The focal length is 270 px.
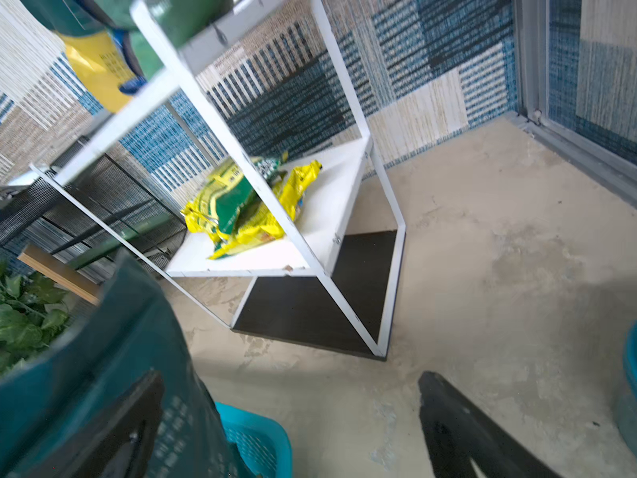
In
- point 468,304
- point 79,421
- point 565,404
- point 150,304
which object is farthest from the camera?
point 468,304

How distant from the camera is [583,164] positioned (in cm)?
42.4

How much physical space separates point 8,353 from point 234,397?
0.430 metres

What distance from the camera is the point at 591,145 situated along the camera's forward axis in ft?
1.519

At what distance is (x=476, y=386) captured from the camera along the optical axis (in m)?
0.291

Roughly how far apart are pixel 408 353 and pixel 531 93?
50.3 centimetres

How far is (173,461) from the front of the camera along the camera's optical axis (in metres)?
0.116

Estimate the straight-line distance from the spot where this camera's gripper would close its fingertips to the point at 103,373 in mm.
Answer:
74

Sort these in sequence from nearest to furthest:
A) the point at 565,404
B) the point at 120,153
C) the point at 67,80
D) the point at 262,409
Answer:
1. the point at 565,404
2. the point at 262,409
3. the point at 67,80
4. the point at 120,153

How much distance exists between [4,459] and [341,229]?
9.55 inches

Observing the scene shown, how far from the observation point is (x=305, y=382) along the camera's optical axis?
37.1 cm

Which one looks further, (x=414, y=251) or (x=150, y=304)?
(x=414, y=251)

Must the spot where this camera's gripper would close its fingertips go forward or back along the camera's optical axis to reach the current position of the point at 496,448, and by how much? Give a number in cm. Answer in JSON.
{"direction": "back", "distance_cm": 2.7}

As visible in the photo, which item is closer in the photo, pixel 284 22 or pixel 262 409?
pixel 262 409

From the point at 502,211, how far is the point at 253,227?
0.352 meters

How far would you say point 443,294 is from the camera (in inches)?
14.48

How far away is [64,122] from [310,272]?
27.00 inches

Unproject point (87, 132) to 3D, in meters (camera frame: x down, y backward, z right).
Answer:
(-0.217, -0.534, -0.507)

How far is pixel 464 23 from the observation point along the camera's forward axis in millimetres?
482

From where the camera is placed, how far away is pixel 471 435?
0.074 m

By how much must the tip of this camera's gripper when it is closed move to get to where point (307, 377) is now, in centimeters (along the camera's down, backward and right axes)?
(13.0, -28.1, -0.8)

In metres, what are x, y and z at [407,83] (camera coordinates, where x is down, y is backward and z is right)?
(-0.282, -0.539, 0.169)

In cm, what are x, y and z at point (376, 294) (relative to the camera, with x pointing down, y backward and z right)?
(7.5, -40.1, 8.1)

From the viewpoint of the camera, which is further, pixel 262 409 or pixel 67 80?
pixel 67 80

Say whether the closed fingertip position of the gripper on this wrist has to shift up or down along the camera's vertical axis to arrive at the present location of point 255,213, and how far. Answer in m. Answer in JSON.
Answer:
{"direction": "up", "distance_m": 0.076}

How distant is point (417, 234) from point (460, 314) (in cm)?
14.3

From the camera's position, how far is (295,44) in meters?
0.491
